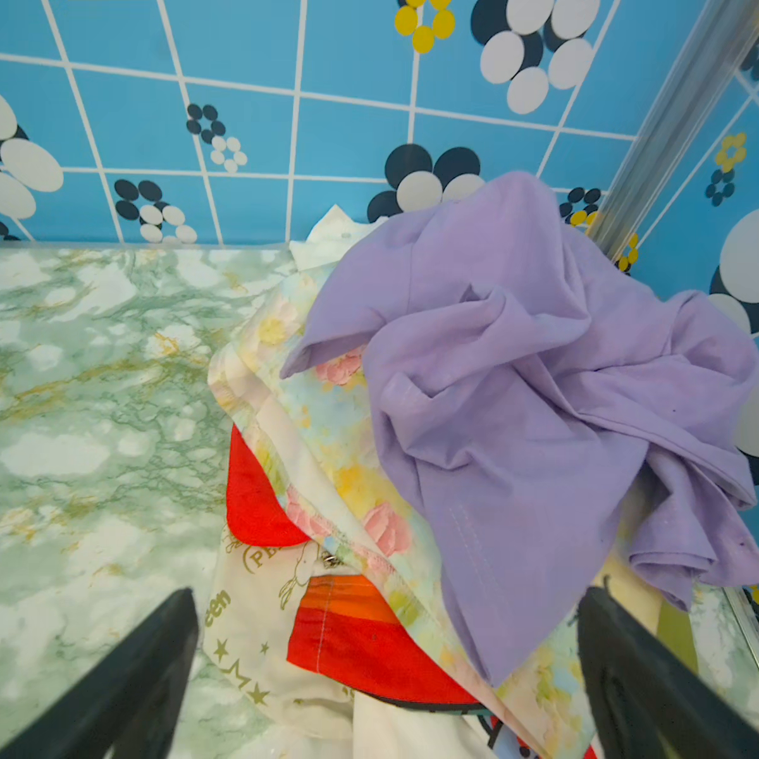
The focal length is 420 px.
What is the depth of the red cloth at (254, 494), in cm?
30.7
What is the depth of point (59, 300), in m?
0.450
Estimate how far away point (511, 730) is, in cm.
23.4
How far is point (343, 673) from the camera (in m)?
0.245
